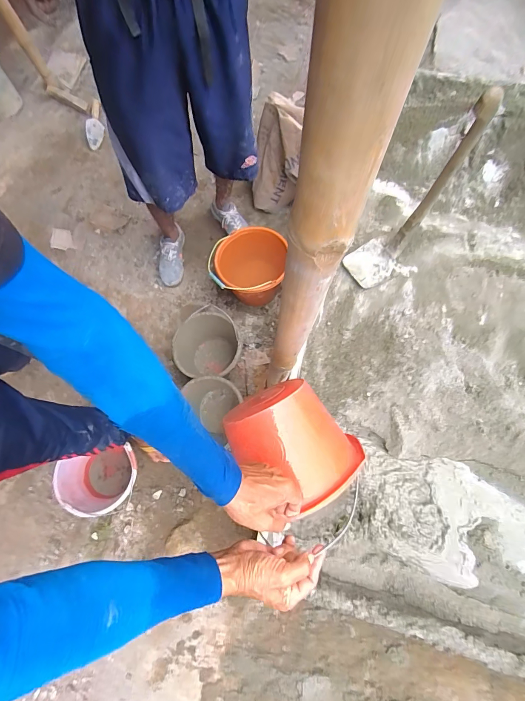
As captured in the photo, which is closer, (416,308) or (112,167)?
(416,308)

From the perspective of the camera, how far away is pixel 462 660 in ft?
3.270

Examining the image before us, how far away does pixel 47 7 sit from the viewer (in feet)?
2.543

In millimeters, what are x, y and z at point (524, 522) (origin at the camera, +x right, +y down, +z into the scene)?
(824, 539, 1032)

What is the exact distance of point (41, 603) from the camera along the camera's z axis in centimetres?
29.3

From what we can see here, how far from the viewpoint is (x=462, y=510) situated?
1019 millimetres

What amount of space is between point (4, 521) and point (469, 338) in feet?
5.771

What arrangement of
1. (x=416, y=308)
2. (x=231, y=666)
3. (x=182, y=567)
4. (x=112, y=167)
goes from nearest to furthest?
1. (x=182, y=567)
2. (x=231, y=666)
3. (x=416, y=308)
4. (x=112, y=167)

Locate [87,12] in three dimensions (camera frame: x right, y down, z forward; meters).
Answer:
(-0.359, -0.693, 0.673)

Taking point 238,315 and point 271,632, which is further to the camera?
point 238,315

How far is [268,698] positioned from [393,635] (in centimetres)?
40.8

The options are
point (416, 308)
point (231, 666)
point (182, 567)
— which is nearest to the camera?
point (182, 567)

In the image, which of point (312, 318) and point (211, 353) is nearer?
point (312, 318)

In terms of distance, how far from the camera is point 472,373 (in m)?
1.112

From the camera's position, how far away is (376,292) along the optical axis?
127.2 centimetres

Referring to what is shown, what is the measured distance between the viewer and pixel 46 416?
25.46 inches

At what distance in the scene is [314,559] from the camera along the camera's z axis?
1.523 feet

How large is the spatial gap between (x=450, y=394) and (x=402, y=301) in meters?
0.406

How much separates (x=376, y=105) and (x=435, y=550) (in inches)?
46.47

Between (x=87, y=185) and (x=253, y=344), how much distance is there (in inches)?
44.18

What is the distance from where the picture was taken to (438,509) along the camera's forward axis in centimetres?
101.7

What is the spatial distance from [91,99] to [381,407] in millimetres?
2073

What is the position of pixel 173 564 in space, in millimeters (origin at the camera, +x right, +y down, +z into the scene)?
(-108, 260, 398)
